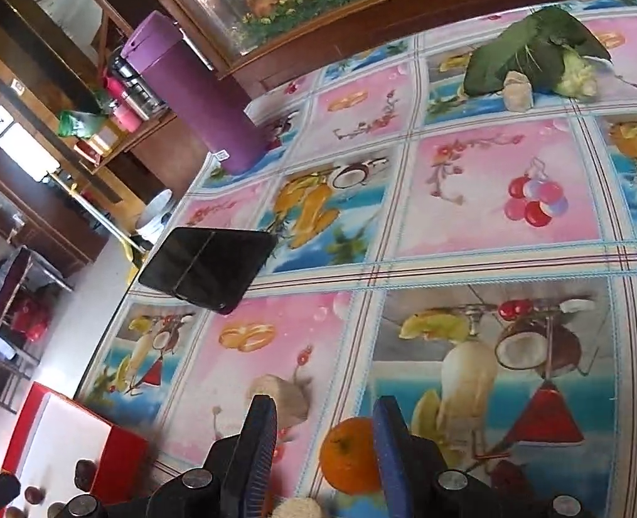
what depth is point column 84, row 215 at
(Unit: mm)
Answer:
3418
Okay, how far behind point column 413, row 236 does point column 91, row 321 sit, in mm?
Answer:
2236
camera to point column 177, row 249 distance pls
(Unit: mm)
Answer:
380
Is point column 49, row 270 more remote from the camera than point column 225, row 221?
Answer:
yes
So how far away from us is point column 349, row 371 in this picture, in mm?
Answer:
200
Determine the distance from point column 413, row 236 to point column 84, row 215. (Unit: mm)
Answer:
4037
